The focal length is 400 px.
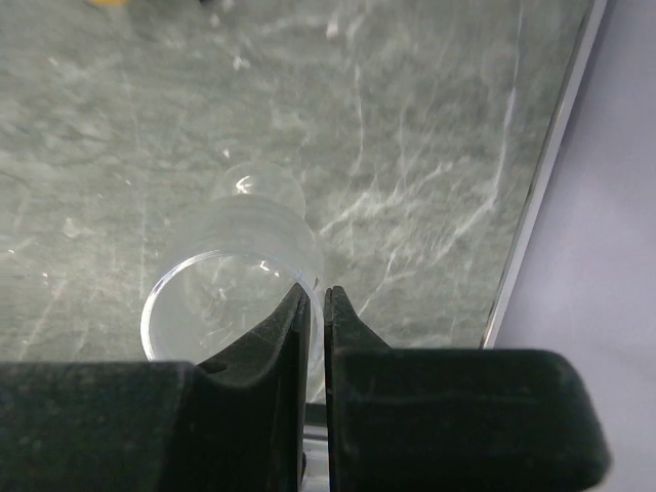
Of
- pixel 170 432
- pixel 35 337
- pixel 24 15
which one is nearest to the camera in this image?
pixel 170 432

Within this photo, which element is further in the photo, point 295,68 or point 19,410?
point 295,68

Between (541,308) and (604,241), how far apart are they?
0.08 meters

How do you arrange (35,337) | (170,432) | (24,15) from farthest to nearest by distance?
(35,337), (24,15), (170,432)

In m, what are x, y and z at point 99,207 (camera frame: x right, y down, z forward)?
(-0.184, -0.028, 0.313)

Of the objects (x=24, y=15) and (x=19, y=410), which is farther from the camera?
(x=24, y=15)

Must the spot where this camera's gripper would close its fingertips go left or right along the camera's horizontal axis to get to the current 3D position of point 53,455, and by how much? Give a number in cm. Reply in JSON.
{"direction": "left", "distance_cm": 1.7}

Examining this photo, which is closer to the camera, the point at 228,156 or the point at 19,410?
the point at 19,410

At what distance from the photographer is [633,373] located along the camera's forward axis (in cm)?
27.2

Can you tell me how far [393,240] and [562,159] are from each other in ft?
0.56

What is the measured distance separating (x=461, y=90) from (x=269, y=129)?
158 mm

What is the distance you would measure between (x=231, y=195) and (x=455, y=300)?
0.719 feet

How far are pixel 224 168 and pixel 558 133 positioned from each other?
0.28 metres

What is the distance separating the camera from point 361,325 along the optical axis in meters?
0.10

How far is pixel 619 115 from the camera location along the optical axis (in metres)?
0.33

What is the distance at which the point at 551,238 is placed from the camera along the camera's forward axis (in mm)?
366

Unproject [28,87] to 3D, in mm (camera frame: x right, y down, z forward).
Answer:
(-221, -112, 287)

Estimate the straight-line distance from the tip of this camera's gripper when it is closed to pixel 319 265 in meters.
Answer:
0.19

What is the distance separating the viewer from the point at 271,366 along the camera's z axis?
6.8cm

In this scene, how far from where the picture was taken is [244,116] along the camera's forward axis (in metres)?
0.31

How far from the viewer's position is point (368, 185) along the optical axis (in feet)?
1.09

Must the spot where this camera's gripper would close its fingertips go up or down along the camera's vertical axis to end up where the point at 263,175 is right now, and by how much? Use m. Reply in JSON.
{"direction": "up", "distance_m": 0.070}

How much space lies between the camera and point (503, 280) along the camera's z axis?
14.66 inches

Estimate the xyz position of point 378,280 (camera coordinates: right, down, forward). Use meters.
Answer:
(0.038, 0.033, 0.355)

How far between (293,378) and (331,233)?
25.1 cm

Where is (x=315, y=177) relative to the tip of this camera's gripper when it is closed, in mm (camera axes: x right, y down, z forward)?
(-14, -70, 177)

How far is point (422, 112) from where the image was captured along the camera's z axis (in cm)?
32.4
